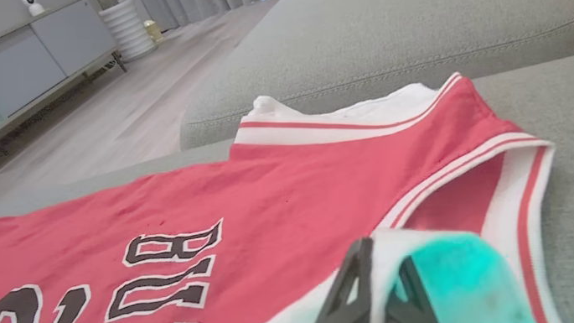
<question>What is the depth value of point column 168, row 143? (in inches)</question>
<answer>It's roughly 64.4 inches from the lens.</answer>
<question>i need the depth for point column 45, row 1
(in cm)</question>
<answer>I'd estimate 312.2 centimetres.</answer>
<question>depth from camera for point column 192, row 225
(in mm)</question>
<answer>Close to 236 millimetres.</answer>
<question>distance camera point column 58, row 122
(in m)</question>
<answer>Depth: 2.701 metres.</answer>
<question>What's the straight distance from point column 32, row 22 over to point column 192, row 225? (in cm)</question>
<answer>Close to 286.9 centimetres.</answer>
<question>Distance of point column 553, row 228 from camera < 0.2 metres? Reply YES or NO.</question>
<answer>YES</answer>
